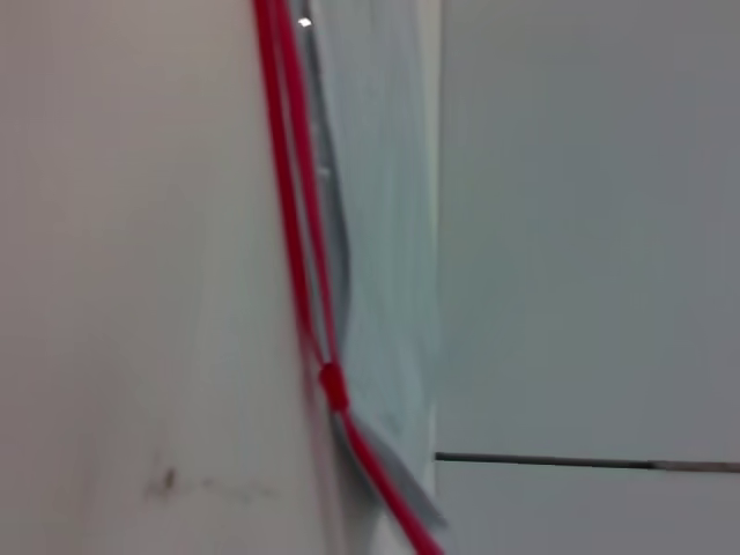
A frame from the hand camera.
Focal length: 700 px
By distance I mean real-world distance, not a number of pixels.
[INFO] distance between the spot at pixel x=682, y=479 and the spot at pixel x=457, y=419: 4.7 inches.
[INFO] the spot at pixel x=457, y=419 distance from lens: 15.5 inches.
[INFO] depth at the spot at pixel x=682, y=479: 14.4 inches.
